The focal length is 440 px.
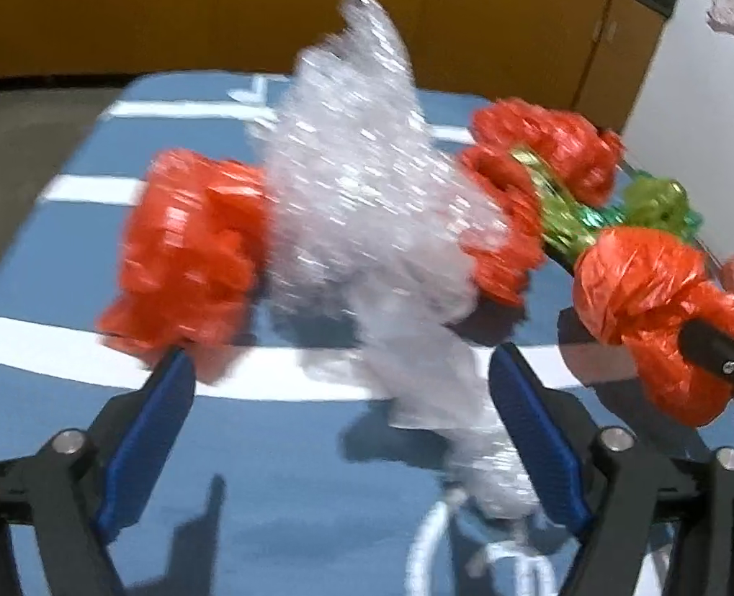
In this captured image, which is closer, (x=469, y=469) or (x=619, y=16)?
(x=469, y=469)

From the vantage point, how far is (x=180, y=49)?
53.12 inches

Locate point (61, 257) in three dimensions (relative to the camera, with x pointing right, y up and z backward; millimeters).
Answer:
(-180, 18, -216)

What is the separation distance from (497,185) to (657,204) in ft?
0.359

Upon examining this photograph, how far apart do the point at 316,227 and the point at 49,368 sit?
146 millimetres

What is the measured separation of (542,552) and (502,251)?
0.500 ft

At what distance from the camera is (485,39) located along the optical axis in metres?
1.482

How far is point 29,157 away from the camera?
3.445 ft

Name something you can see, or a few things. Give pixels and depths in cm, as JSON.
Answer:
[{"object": "blue striped table", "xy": [275, 546], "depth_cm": 14.8}]

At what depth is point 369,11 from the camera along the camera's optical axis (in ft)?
0.693

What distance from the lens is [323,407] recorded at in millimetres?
195

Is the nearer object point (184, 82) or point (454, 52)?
point (184, 82)

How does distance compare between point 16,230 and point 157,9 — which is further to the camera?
point 157,9

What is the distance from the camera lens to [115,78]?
1.440 m

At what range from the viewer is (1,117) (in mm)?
1165

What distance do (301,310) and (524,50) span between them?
1.781 metres

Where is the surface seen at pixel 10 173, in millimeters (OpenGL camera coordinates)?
(-1089, 341, -988)

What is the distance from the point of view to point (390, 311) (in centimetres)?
16.7
